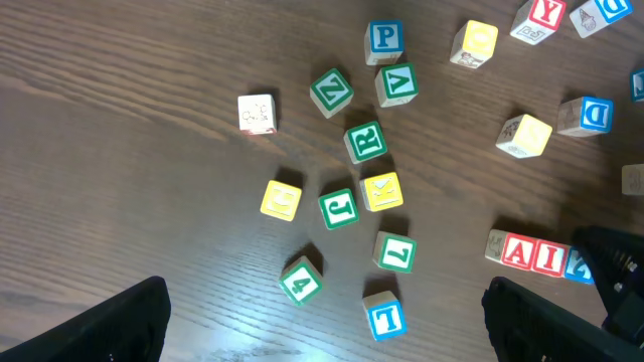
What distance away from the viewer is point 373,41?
0.969 ft

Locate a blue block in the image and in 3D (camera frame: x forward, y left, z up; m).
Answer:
(579, 265), at (0.297, -0.234, -0.078)

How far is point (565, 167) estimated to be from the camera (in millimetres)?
330

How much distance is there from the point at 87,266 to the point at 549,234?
457 millimetres

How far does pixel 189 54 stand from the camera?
321 millimetres

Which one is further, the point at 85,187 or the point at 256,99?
the point at 85,187

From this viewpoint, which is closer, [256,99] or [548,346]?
[548,346]

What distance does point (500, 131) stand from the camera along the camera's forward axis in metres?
0.329

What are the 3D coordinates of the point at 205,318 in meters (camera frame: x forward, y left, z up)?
(0.313, 0.114, -0.132)

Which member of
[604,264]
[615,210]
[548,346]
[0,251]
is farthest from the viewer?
[615,210]

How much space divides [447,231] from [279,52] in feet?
0.799

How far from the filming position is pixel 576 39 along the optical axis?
335 millimetres

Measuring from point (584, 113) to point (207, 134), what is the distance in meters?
0.356

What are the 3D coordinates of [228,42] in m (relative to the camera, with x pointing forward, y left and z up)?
(0.322, 0.094, 0.137)

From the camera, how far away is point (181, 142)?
1.041 ft

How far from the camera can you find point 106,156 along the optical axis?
31.4 centimetres

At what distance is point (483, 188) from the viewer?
0.326 m

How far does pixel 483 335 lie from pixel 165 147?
1.194 feet
